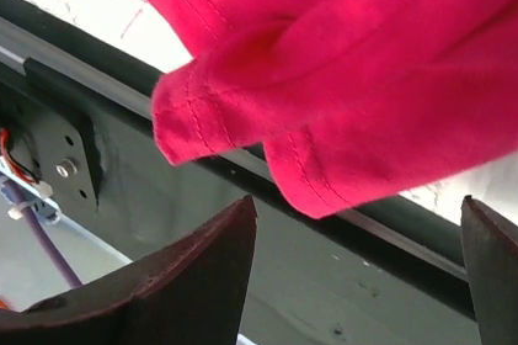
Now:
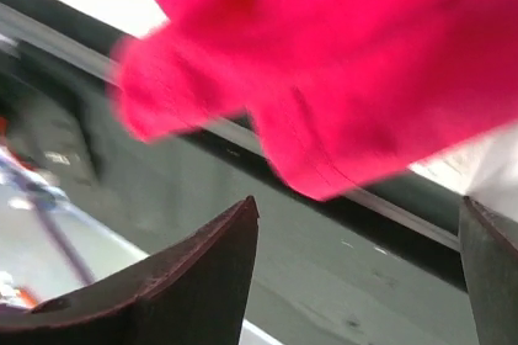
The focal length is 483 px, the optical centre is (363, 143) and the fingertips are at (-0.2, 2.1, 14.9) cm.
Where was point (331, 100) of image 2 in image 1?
[335, 135]
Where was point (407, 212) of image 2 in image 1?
[392, 230]
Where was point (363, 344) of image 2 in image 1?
out of view
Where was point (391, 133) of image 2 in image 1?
[386, 163]
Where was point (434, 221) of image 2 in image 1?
[415, 238]
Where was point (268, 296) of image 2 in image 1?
[256, 304]
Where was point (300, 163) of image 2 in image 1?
[302, 186]
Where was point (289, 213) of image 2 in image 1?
[284, 229]
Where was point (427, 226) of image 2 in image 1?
[409, 242]
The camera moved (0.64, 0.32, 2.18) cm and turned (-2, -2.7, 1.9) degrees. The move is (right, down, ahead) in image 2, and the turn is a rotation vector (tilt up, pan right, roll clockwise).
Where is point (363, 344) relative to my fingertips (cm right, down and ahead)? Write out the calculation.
Same point in image 1: out of view, so can't triangulate
Estimated depth ≈ 21.6 cm
Right of the camera = (x - centre x) × depth / focal length = (363 - 363) × 21.6 / 483 = 0.0 cm
Down from the camera = (y - centre y) × depth / focal length = (344 - 143) × 21.6 / 483 = 9.0 cm
Offset = (right, down, depth) - fingertips = (0.0, 9.0, 21.6) - (-0.2, 2.1, 14.9) = (0.2, 6.9, 6.7) cm
Would the fingertips close on that exact spot? no
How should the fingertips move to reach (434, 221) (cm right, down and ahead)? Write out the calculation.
Same point in image 1: (415, 238)
Lens distortion: small
With the camera's turn undone = (415, 238) rotated by (2, 2.7, -1.9) degrees = (441, 219)
Parallax in x = 441 - 434 = 7 px, too small to triangulate
Estimated depth ≈ 16.2 cm
Right of the camera = (x - centre x) × depth / focal length = (434 - 363) × 16.2 / 483 = 2.4 cm
Down from the camera = (y - centre y) × depth / focal length = (221 - 143) × 16.2 / 483 = 2.6 cm
Offset = (right, down, depth) - fingertips = (2.4, 2.6, 16.2) - (-0.2, 2.1, 14.9) = (2.6, 0.5, 1.3) cm
Would the fingertips close on that exact spot? maybe
